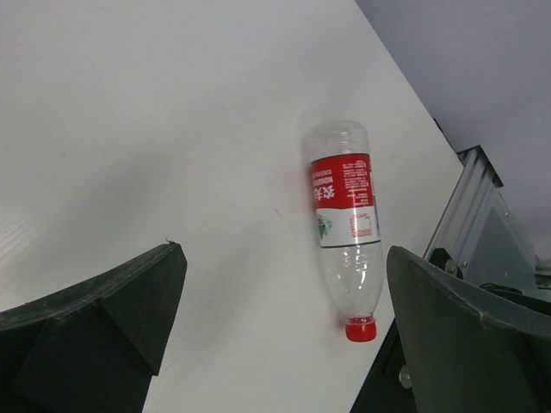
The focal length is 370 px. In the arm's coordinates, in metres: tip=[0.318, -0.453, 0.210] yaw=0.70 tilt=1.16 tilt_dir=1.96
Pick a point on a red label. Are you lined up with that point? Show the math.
Red label: at (340, 172)
Going straight down, the gripper lands at: (156, 264)
Gap right in the picture: about 0.155 m
Gap up in the picture: about 0.093 m
Picture right, in the arm's axes = (cos(yaw), sin(yaw)) = (cos(0.70), sin(0.70)) = (0.765, 0.644)
Picture up, in the arm's axes = (-sin(yaw), cos(yaw)) = (-0.644, 0.765)
Move = gap right * picture right + gap up * picture up = 0.155 * (0.765, 0.644) + 0.093 * (-0.644, 0.765) = (0.059, 0.171) m
Target = tip + move = (0.318, -0.453) + (0.059, 0.171) = (0.377, -0.282) m
Length of the move = sqrt(0.059^2 + 0.171^2) = 0.181 m
Lined up (within 0.02 m)? 0.181 >= 0.02, so no
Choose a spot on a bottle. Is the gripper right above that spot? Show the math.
Bottle: at (337, 145)
Going straight down, the gripper lands at: (156, 264)
Gap right in the picture: about 0.156 m
Gap up in the picture: about 0.122 m
Picture right, in the arm's axes = (cos(yaw), sin(yaw)) = (cos(0.70), sin(0.70)) = (0.765, 0.644)
Picture up, in the arm's axes = (-sin(yaw), cos(yaw)) = (-0.644, 0.765)
Move = gap right * picture right + gap up * picture up = 0.156 * (0.765, 0.644) + 0.122 * (-0.644, 0.765) = (0.041, 0.194) m
Target = tip + move = (0.318, -0.453) + (0.041, 0.194) = (0.359, -0.259) m
Length of the move = sqrt(0.041^2 + 0.194^2) = 0.198 m
Lined up (within 0.02 m)? 0.198 >= 0.02, so no
